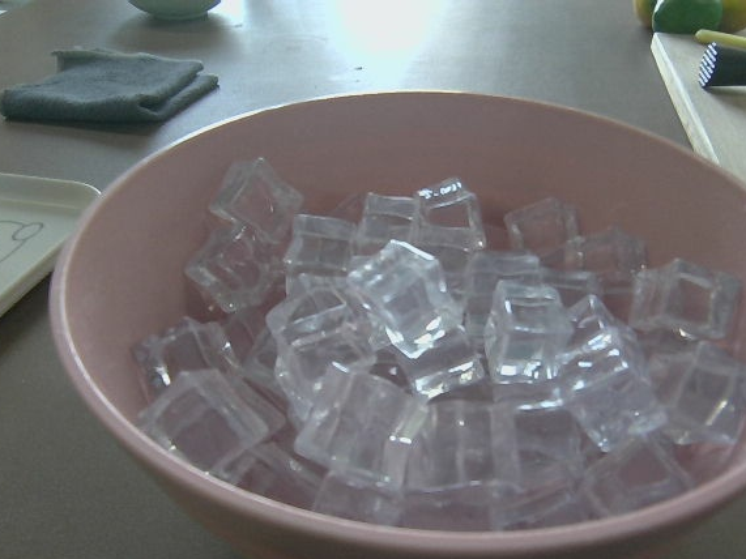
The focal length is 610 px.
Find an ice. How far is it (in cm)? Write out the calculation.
Position in the image: (690, 299)
Opposite edges: (634, 290), (737, 306)
Size in the image = sqrt((737 - 634)^2 + (306 - 290)^2) = 104 px
True size: about 3.1 cm
Distance from the camera = focal length * true size / size in the image = 610 * 3.1 / 104 = 18.2 cm
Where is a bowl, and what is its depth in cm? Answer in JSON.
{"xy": [519, 150], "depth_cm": 24.0}
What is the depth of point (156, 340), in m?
0.180
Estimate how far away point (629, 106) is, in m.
0.492
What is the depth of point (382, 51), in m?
0.595
